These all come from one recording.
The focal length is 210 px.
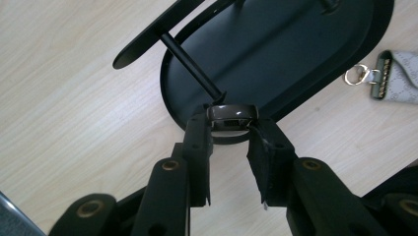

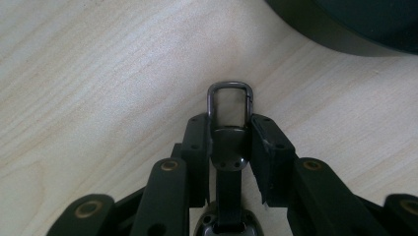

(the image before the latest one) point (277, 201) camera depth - 8.1 cm
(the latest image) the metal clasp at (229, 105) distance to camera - 9.3 cm
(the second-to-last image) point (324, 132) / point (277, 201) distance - 25.0 cm
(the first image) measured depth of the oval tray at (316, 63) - 27.4 cm
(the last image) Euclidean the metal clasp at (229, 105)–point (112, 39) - 6.1 cm
